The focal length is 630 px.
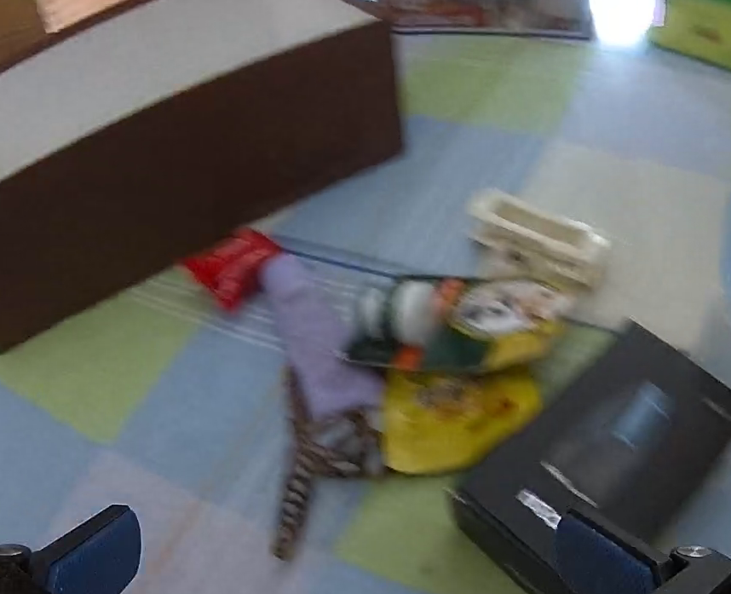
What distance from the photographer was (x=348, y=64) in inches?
15.73

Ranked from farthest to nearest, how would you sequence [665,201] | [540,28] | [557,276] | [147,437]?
[540,28]
[665,201]
[557,276]
[147,437]

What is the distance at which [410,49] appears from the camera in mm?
597

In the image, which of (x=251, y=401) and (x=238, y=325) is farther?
(x=238, y=325)

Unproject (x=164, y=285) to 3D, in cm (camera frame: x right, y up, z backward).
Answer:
(-13.7, 0.9, -41.9)

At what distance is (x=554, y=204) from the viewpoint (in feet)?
1.38

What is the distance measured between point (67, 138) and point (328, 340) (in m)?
0.39

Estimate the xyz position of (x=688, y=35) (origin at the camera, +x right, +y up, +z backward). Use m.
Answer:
(0.314, 0.262, -0.528)

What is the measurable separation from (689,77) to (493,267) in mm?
325

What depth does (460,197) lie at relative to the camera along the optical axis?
0.44 meters

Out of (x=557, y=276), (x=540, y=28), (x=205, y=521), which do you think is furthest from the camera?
(x=540, y=28)

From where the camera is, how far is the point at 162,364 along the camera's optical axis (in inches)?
14.55

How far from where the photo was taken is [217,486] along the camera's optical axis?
1.010 ft

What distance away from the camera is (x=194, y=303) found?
15.85 inches

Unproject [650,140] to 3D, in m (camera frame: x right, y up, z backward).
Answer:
(0.225, 0.128, -0.459)

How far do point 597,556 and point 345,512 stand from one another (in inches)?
7.84

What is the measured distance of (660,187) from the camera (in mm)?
421

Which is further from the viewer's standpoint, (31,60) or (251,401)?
(31,60)

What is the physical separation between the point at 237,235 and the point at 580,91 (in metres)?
0.32

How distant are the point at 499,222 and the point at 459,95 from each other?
202 millimetres

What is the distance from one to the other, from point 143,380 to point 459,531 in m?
0.20

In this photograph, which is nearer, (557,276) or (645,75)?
(557,276)

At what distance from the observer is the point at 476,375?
0.31m
